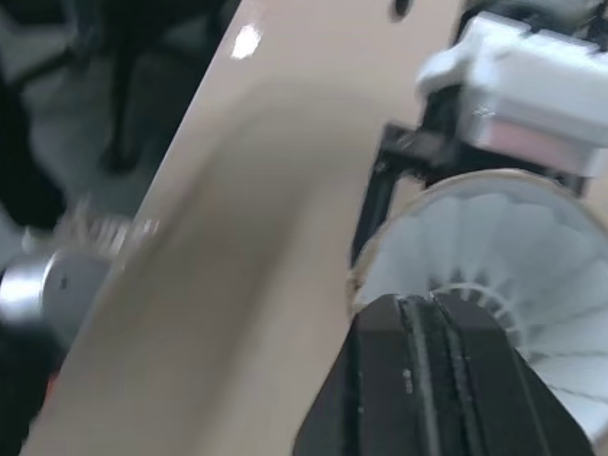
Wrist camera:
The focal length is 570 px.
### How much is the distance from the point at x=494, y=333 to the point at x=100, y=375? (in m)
0.232

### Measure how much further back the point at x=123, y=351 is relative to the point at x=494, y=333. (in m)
0.200

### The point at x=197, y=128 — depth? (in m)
0.357

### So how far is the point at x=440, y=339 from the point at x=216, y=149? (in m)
0.290

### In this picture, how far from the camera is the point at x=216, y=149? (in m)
0.346

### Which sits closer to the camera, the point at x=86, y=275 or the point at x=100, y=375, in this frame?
point at x=100, y=375

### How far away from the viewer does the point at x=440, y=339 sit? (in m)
0.071

